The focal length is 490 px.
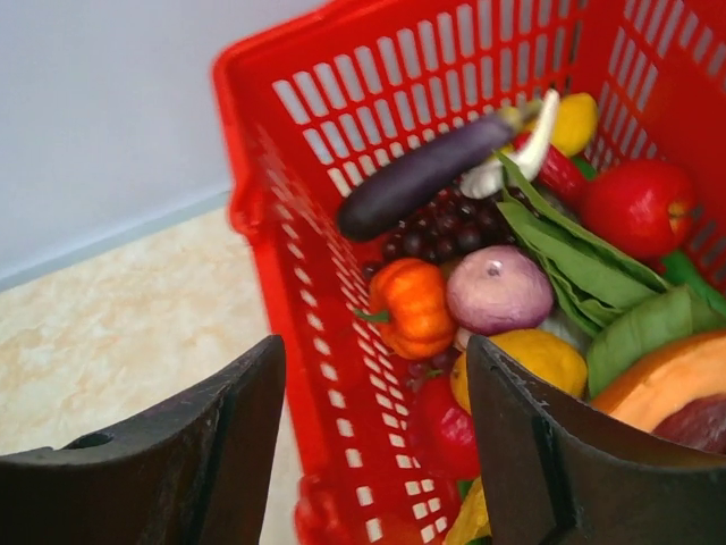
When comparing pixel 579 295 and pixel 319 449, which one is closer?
pixel 319 449

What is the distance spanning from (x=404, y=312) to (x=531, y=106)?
0.208 metres

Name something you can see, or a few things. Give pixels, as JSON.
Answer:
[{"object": "red basket", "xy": [284, 170]}]

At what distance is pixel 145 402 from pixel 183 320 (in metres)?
0.091

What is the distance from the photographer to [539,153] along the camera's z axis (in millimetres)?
387

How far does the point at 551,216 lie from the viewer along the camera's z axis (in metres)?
0.339

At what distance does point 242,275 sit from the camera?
0.553 metres

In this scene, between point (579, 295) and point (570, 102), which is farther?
point (570, 102)

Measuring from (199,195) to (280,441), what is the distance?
31.8cm

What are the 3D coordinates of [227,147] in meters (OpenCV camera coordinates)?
(-0.081, -0.075, 0.300)

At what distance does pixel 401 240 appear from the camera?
1.512ft

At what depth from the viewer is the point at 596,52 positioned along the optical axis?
39.8 centimetres

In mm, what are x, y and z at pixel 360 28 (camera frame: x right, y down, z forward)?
(-2, -169, 340)

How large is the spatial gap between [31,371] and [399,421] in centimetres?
44.4

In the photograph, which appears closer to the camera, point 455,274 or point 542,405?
point 542,405

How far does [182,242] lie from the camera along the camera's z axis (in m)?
0.594

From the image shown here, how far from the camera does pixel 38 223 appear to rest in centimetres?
59.3

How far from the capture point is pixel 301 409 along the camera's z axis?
229 mm
